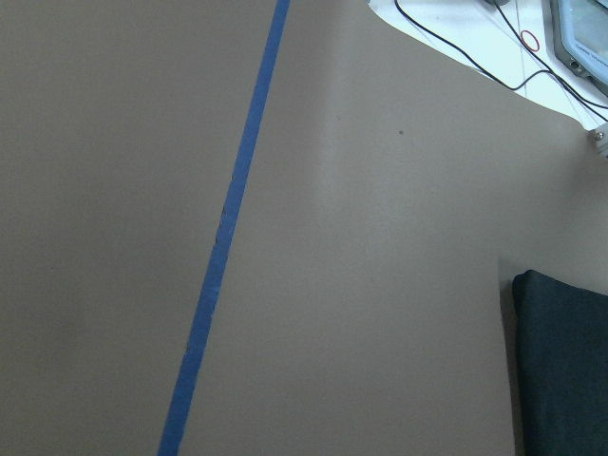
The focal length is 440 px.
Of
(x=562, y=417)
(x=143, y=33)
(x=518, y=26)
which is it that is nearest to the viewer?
(x=143, y=33)

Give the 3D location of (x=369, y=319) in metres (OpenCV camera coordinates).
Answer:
(0.043, 0.059, 0.291)

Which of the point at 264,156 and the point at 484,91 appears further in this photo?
the point at 484,91

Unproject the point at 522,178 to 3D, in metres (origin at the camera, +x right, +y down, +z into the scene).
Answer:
(0.205, -0.049, 0.413)

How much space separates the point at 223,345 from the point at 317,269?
0.08 meters

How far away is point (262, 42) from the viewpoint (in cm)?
33.6

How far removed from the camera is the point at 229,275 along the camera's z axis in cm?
26.2

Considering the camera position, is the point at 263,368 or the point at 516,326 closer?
the point at 263,368

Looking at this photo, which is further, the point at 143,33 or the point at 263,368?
the point at 143,33

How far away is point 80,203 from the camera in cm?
24.1

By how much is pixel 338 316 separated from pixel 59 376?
0.16m

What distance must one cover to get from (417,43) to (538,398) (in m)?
0.32

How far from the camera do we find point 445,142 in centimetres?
38.5

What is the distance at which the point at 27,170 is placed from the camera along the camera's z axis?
0.23m

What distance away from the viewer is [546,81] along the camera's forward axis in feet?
2.30

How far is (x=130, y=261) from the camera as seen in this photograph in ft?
0.79

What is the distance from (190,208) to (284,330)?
92 mm

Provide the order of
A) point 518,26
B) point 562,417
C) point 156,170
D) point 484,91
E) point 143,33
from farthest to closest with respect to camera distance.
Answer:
point 518,26 > point 484,91 > point 562,417 > point 143,33 > point 156,170

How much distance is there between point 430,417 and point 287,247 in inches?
5.66

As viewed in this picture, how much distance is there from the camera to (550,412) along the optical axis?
0.32 metres

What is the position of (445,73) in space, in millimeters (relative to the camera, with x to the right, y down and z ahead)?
(134, -149, 419)

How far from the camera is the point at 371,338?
287 millimetres

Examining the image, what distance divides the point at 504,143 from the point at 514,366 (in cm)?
20.7
